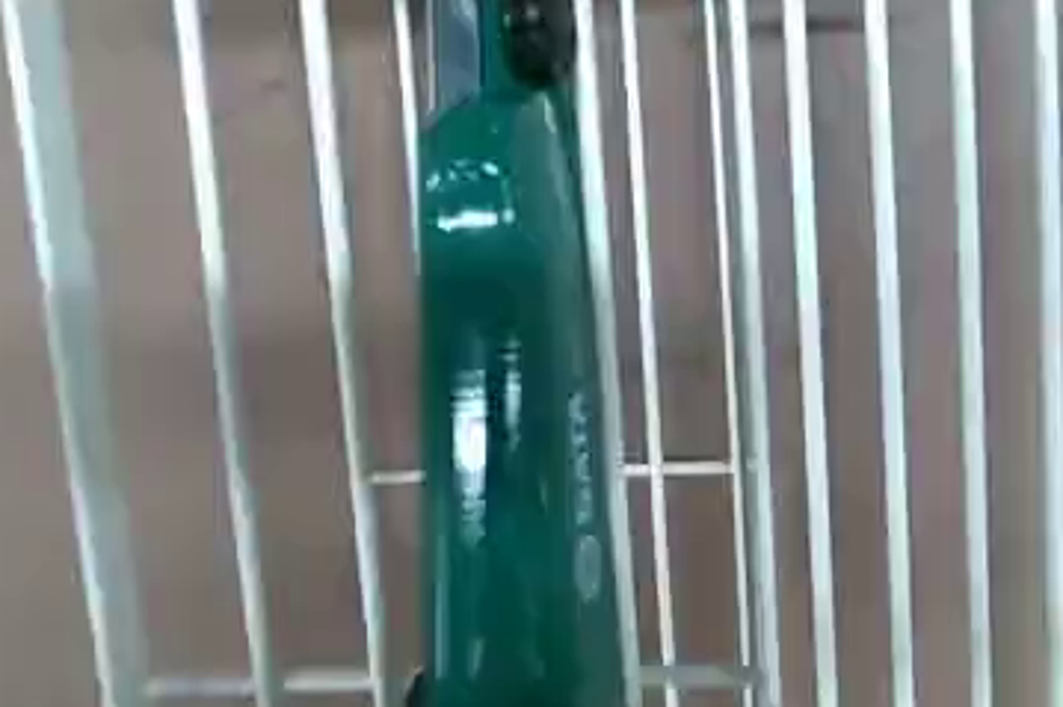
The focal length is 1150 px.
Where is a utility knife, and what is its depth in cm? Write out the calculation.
Pixel: (501, 522)
Endpoints: (421, 505), (608, 505)
Apparent span = 608 − 421 = 187 px
Real span ≈ 2.4 cm
Depth = focal length × real span / apparent span = 1150 × 2.4 / 187 = 14.8 cm
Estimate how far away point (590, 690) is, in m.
0.149
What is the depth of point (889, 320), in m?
0.295
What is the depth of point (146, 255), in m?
0.325
